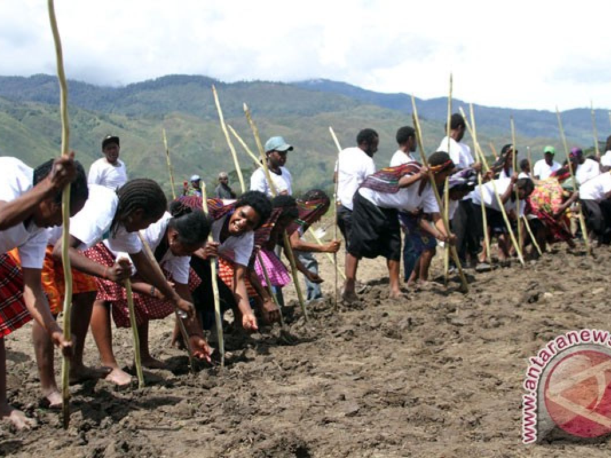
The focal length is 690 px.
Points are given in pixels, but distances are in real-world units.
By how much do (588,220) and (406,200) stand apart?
4444mm

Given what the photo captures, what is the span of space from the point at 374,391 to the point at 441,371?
595 mm

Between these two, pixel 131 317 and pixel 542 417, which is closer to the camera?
pixel 542 417

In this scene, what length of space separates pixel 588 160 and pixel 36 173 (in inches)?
362

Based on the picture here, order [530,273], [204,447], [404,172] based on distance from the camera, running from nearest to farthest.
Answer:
[204,447] → [404,172] → [530,273]

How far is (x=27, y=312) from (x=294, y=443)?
4.65ft

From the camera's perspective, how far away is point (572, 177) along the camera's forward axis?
364 inches

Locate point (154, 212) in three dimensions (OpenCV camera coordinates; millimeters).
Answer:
(-787, -85, 3636)

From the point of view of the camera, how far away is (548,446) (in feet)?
9.52

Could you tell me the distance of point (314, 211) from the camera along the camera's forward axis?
630 cm

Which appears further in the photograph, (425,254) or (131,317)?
(425,254)

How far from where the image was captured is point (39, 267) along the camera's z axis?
309cm

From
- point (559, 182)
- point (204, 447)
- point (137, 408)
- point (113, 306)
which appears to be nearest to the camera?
point (204, 447)

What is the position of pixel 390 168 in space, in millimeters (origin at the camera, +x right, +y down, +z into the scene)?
(803, -568, 6525)

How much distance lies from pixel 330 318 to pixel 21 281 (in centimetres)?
302

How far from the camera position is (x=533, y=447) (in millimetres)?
2894

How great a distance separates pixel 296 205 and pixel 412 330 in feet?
5.30

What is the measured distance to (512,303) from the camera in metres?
5.98

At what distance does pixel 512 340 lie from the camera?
474cm

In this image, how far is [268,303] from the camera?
5.34 m

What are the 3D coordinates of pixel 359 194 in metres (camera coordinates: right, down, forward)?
(0.52, -0.33, 6.71)

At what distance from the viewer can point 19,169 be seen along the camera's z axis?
116 inches
